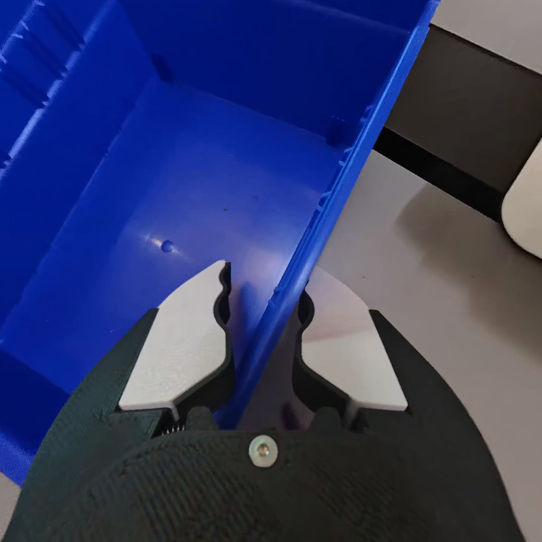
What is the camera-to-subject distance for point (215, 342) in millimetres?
78

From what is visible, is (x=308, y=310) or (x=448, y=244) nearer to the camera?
(x=308, y=310)

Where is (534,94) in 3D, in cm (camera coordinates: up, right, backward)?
(12.9, 19.4, -19.3)

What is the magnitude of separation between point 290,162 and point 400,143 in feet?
0.284

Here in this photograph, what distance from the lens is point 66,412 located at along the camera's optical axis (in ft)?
0.190

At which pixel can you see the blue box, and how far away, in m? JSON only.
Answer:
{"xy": [368, 137], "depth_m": 0.092}

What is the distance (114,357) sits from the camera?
0.072 meters

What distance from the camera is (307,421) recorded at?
164 millimetres

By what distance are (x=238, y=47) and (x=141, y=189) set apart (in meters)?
0.121

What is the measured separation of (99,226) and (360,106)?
8.29 inches

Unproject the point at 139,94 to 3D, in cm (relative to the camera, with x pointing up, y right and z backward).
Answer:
(15.2, -11.3, -21.5)

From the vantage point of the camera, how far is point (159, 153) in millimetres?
207

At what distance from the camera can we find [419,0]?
111mm

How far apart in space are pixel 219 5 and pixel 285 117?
0.240 feet

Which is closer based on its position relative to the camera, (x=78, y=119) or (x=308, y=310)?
(x=308, y=310)

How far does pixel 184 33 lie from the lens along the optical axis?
17.3cm

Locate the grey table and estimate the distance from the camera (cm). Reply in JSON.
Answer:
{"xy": [416, 303], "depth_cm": 17.3}

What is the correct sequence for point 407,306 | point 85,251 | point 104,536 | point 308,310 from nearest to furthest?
point 104,536
point 308,310
point 407,306
point 85,251

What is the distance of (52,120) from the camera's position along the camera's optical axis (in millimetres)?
170
